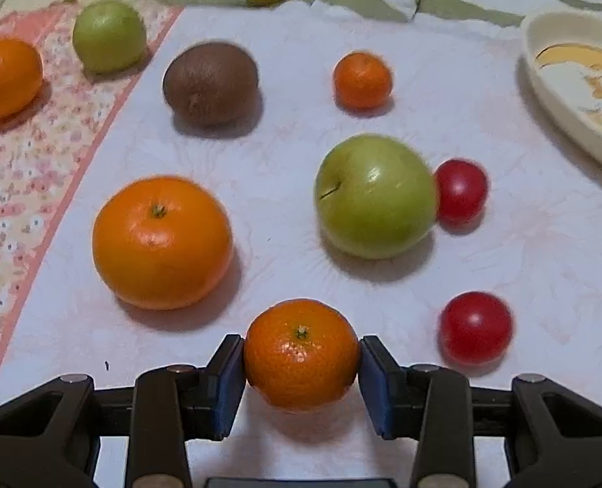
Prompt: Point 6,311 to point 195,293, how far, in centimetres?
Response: Approximately 10.1 centimetres

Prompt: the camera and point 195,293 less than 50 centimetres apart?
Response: Yes

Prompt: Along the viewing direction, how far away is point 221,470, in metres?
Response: Approximately 0.168 metres

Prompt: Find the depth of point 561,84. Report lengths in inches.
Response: Approximately 12.2 inches

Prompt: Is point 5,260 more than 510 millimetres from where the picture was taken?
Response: No

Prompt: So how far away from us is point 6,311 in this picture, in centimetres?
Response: Approximately 20.2 centimetres

